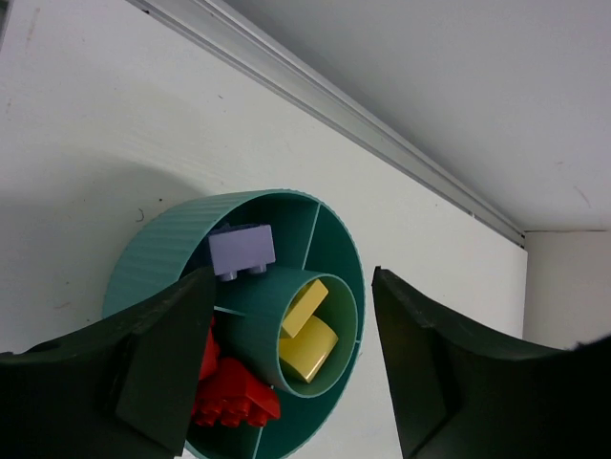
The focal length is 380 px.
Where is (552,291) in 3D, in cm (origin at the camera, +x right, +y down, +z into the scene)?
(64.6, 16.3, 98.5)

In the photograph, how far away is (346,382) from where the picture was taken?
9.66 inches

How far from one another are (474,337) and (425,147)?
526 millimetres

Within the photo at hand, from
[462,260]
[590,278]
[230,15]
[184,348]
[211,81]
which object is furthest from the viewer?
[590,278]

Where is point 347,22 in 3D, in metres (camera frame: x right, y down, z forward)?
(0.034, -0.179, 0.322)

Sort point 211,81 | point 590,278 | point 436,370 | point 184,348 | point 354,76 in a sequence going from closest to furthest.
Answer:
point 436,370 < point 184,348 < point 211,81 < point 354,76 < point 590,278

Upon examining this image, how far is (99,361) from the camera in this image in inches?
2.71

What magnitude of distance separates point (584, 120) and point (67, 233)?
1.722 feet

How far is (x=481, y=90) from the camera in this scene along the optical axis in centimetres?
39.6

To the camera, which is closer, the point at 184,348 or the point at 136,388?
the point at 136,388

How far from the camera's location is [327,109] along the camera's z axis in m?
0.397

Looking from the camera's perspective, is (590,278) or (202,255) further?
(590,278)

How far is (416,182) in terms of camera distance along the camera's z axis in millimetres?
516

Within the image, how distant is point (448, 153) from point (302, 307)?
0.480 metres

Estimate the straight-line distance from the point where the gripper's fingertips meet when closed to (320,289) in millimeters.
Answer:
41

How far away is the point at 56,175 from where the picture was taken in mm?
204

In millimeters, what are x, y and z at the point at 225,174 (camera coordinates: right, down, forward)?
(-64, -42, 285)

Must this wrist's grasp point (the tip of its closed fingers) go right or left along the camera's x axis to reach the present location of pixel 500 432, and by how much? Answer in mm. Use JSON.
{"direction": "right", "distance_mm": 37}

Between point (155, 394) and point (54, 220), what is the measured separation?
0.513ft

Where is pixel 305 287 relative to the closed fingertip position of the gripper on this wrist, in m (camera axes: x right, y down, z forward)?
(0.005, 0.010, 0.036)

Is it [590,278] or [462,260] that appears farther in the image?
[590,278]

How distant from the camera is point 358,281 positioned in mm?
258

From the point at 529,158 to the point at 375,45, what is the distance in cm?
35.0

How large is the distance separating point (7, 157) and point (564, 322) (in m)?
1.152

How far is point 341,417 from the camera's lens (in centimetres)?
39.5

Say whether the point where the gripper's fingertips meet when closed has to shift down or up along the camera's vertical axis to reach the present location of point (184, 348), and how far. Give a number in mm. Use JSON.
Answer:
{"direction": "down", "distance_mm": 18}

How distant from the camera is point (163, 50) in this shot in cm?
24.7
